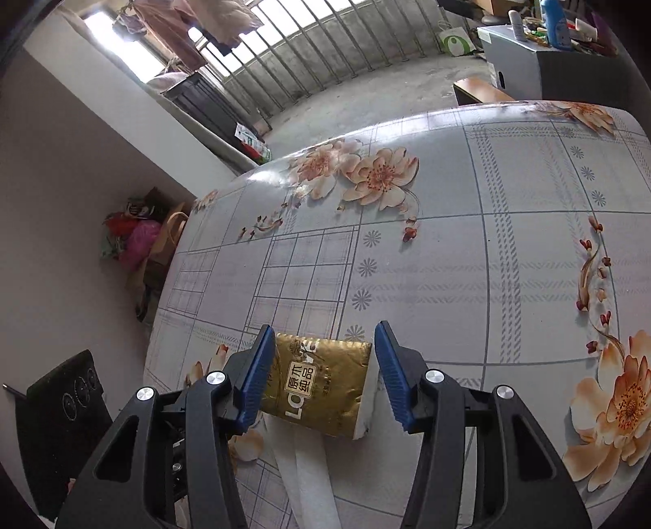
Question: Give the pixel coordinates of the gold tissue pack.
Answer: (x=317, y=383)

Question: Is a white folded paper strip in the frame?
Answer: yes

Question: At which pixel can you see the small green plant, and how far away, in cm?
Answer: not in view

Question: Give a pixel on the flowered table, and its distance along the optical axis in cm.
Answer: (x=468, y=265), 14.0 centimeters

